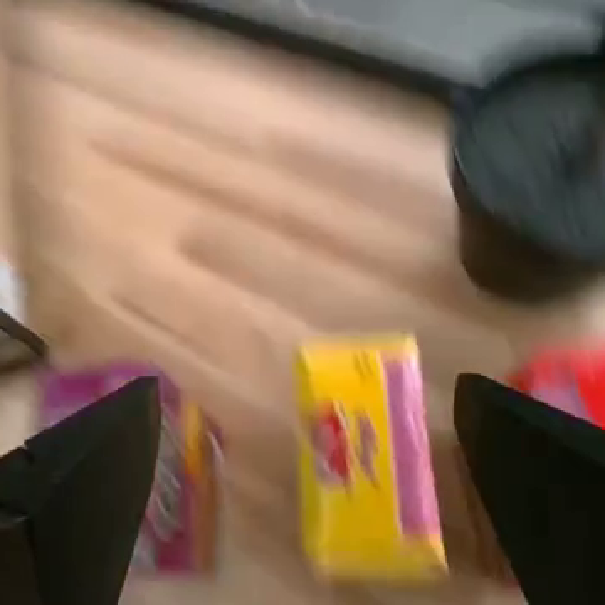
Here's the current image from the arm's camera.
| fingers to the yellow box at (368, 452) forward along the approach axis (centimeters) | 3.9 |
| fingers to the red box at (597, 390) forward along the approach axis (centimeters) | 5.1 |
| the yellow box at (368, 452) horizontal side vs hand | right |
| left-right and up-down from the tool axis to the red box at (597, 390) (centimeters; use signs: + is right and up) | [+9.1, -2.7] |
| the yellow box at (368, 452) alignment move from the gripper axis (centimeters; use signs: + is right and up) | [+2.0, -4.2] |
